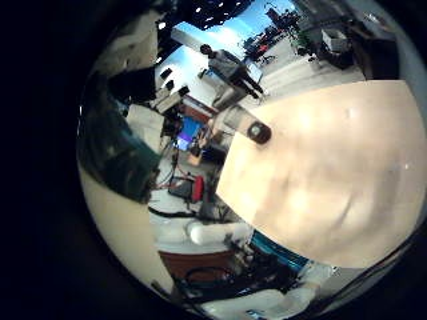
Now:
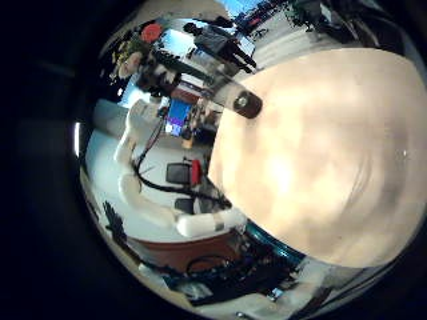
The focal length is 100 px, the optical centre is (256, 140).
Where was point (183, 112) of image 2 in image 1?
[193, 130]
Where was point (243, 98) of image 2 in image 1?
[256, 127]
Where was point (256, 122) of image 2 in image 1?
[266, 147]
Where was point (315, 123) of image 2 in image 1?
[316, 151]
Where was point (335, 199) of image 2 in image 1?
[333, 212]
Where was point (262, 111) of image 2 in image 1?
[271, 138]
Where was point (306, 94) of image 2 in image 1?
[309, 126]
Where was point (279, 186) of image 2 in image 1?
[286, 203]
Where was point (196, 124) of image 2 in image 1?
[206, 143]
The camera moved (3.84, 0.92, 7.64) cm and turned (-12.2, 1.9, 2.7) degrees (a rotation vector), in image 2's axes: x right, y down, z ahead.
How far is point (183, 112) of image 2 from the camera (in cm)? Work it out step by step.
Same point in image 1: (193, 130)
Lens distortion: too large to triangulate
Depth ≈ 150.5 cm
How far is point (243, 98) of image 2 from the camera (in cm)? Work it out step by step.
Same point in image 1: (256, 127)
Lens distortion: small
With the camera's turn undone = (256, 127) rotated by (12.2, -1.9, -2.7) degrees = (251, 104)
Disparity in x = 251 - 243 = 8 px, too small to triangulate
Depth ≈ 37.6 cm
